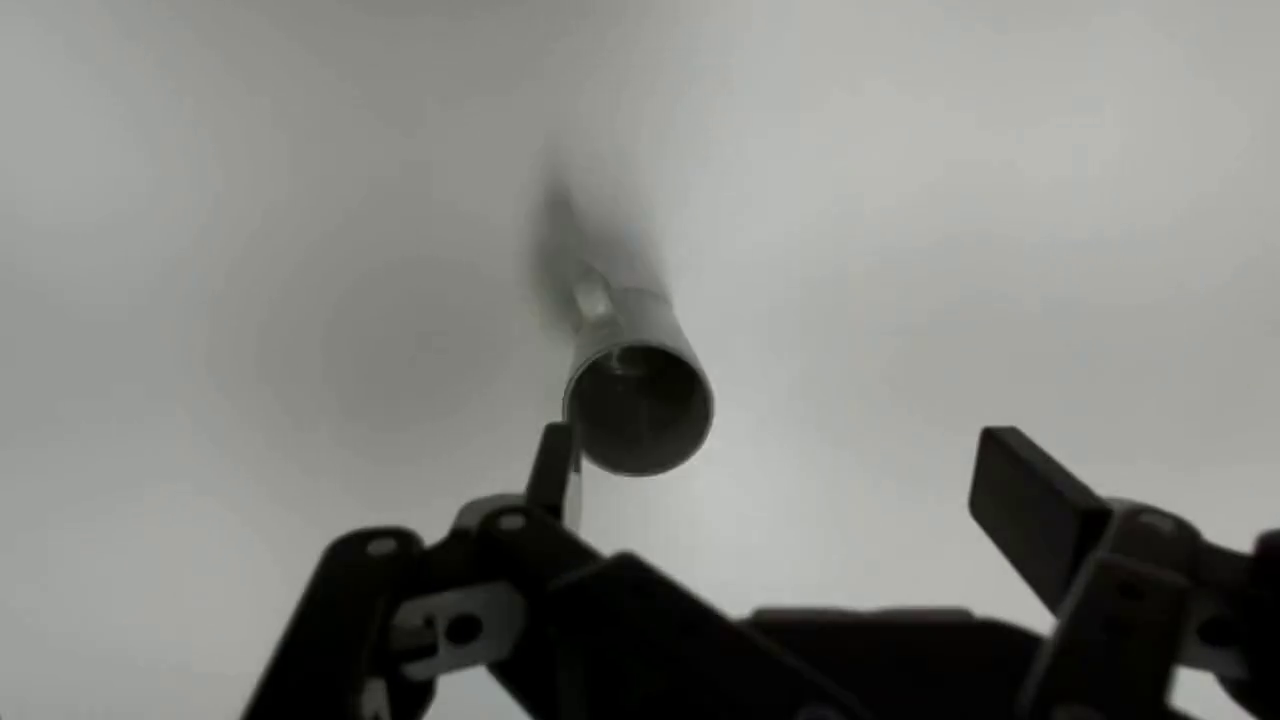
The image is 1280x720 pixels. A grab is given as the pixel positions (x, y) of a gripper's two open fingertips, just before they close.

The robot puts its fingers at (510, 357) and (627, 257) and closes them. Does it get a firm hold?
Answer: No

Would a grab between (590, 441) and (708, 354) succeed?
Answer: Yes

